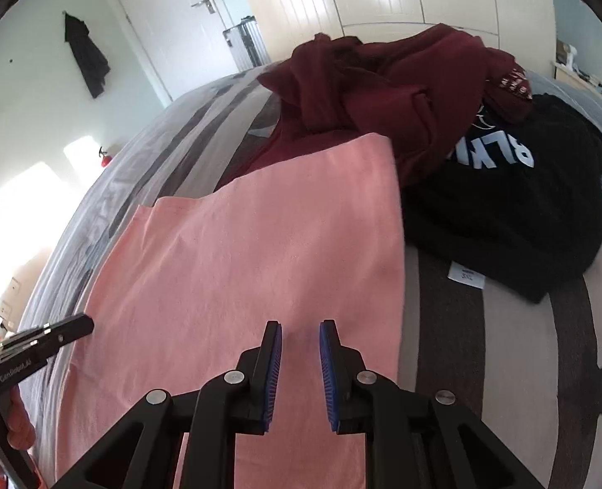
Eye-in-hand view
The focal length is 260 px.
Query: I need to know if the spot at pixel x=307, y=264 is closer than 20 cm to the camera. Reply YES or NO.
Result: YES.
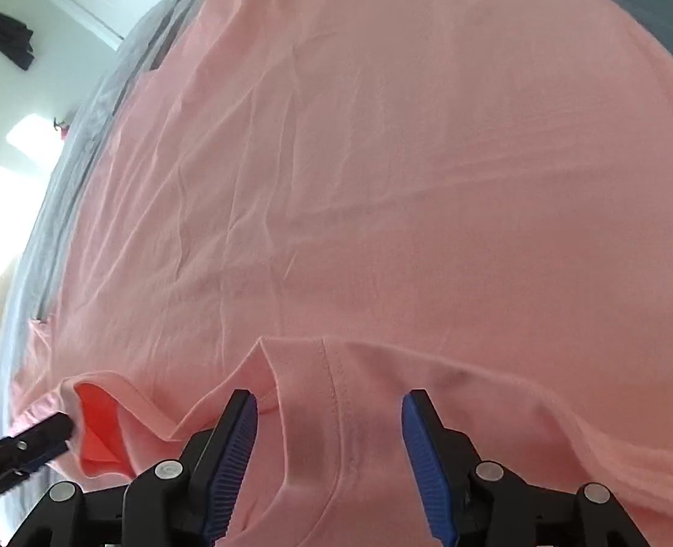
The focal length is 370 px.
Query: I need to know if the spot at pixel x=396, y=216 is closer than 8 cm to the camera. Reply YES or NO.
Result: NO.
